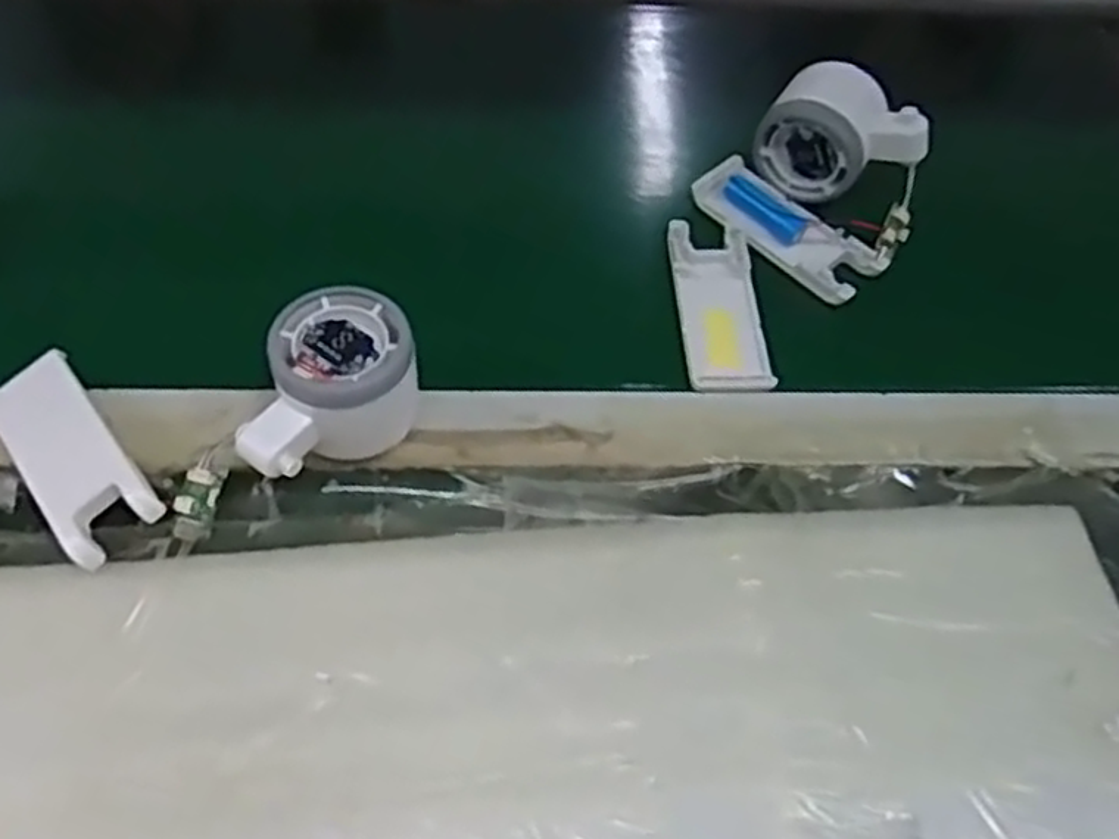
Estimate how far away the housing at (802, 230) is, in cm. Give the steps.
Endpoints: (694, 182), (856, 290)
Real size ≈ 10.3 cm
Size in the image = √((856 - 694)² + (290 - 182)²) = 195 px
Focal length ≈ 980 px
Depth = focal length × real size / size in the image = 980 × 10.3 / 195 = 51.8 cm
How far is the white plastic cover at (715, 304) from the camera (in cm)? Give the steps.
Endpoints: (683, 219), (714, 390)
Real size ≈ 8.7 cm
Size in the image = √((714 - 683)² + (390 - 219)²) = 174 px
Depth = focal length × real size / size in the image = 980 × 8.7 / 174 = 49.0 cm
